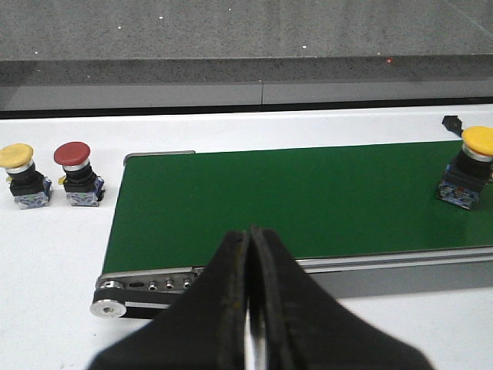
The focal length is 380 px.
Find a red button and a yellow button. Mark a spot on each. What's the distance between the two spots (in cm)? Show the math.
Red button: at (72, 153), depth ~ 42.1 cm
Yellow button: at (16, 154), depth ~ 41.7 cm
Difference across the image ~ 5.9 cm
Depth difference = 42.1 - 41.7 = 0.4 cm
Straight-line distance = sqrt(difference across the image**2 + depth difference**2) = sqrt(5.9**2 + 0.4**2) = 5.9 cm
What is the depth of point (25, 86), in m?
0.563
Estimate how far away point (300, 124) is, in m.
0.590
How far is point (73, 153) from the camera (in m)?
0.421
